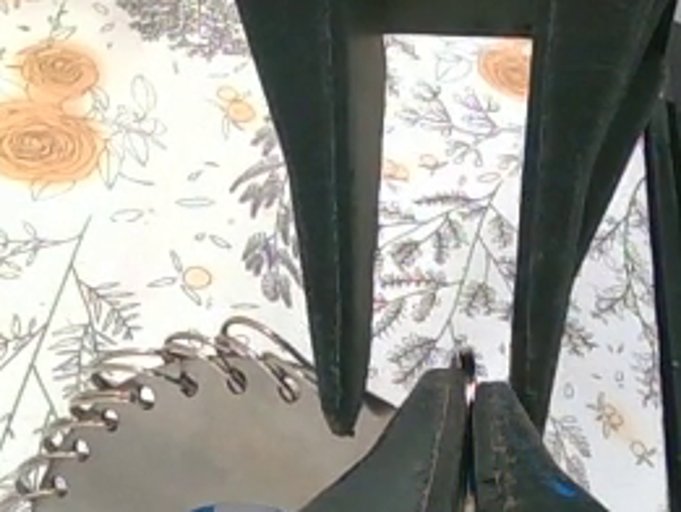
| the surface at (x=210, y=66) range from camera (m) | 0.420 |
| camera-to-surface at (x=416, y=186) distance (m) | 0.402 |
| the surface at (x=444, y=11) camera range (m) | 0.186 |
